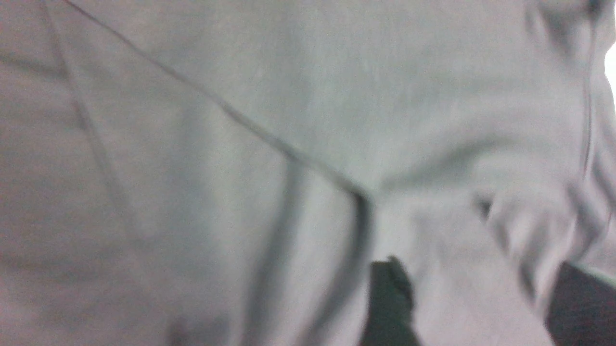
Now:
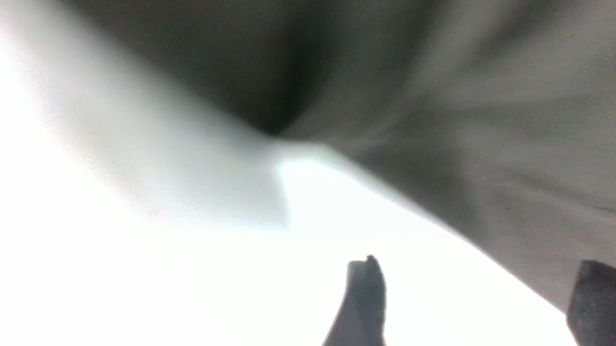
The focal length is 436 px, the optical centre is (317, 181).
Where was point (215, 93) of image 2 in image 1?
out of view
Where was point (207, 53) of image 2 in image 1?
out of view
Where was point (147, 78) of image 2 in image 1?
out of view
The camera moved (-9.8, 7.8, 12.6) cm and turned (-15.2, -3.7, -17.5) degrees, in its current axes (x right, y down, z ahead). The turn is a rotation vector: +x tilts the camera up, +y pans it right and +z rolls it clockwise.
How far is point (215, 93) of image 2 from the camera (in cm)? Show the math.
Same point in image 1: out of view, so can't triangulate
Depth by eye ≈ 14.1 cm
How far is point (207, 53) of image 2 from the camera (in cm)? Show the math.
Same point in image 1: out of view, so can't triangulate
Depth by eye ≈ 13.7 cm
